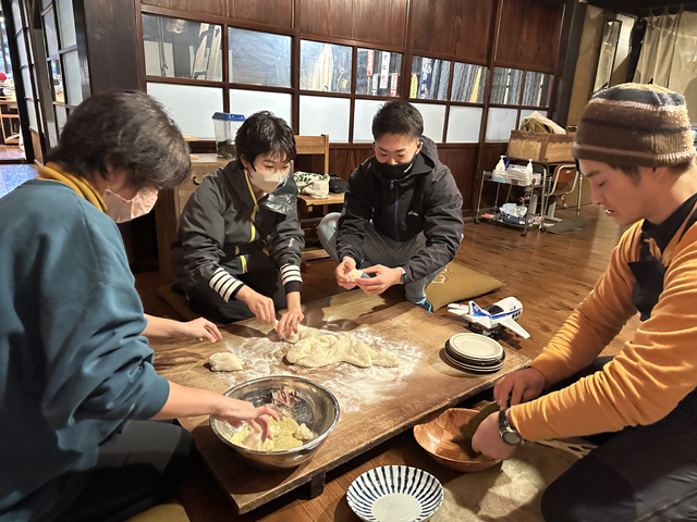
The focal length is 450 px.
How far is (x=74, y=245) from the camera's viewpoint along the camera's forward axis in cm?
79

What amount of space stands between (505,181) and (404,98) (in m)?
1.48

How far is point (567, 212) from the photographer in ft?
19.5

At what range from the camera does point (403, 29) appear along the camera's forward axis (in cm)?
414

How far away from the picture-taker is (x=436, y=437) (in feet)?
4.79

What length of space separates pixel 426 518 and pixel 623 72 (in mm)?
7122

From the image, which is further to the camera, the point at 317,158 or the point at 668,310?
the point at 317,158

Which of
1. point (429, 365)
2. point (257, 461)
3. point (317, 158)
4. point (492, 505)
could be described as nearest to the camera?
point (257, 461)

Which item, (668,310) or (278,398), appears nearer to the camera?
(668,310)

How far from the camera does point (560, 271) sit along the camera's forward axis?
3.69 meters

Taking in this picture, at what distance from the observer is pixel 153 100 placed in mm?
942

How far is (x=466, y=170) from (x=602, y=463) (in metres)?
4.49

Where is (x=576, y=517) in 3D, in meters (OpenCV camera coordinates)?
(0.56, 0.63, 1.10)

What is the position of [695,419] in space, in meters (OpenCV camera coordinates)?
(0.80, 0.37, 1.04)

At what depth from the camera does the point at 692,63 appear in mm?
5785

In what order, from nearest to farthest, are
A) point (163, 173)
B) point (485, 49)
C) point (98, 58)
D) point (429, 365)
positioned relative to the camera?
point (163, 173)
point (429, 365)
point (98, 58)
point (485, 49)

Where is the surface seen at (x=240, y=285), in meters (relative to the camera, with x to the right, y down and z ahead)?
(-0.44, 0.10, 1.84)

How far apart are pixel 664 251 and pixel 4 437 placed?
1479mm

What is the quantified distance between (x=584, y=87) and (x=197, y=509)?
21.6 feet

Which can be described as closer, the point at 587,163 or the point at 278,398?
the point at 587,163

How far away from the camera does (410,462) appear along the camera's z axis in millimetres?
1491

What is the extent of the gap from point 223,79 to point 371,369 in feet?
8.53

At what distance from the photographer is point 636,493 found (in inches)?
41.3
